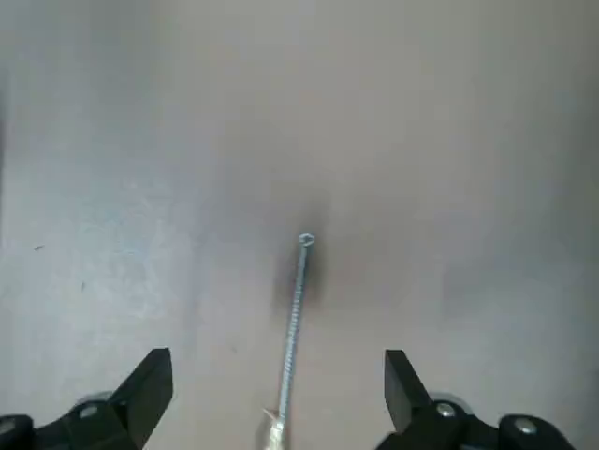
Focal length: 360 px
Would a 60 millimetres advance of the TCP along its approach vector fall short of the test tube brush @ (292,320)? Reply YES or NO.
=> NO
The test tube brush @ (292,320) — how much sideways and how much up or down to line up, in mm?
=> Right 4 millimetres; up 0 millimetres
